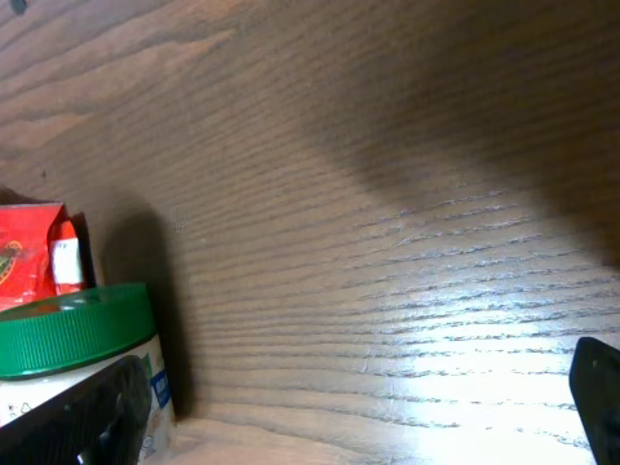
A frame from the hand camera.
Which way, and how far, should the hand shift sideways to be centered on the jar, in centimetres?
11.7 cm left
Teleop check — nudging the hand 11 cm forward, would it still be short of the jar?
no
